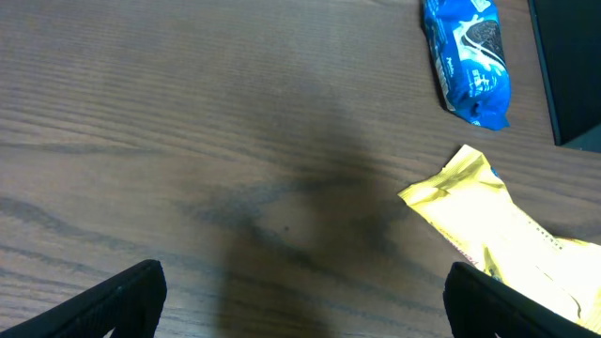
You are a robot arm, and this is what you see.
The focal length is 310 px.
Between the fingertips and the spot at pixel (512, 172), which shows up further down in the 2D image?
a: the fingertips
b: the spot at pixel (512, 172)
a
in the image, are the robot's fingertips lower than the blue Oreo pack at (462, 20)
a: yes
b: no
a
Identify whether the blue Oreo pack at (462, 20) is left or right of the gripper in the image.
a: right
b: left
a
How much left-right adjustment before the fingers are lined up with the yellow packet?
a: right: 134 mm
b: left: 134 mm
a
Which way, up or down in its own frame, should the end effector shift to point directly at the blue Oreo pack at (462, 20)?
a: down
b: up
b
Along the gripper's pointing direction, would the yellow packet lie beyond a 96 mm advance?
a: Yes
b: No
b
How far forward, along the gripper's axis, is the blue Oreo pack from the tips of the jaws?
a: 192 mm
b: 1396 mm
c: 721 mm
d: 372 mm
a
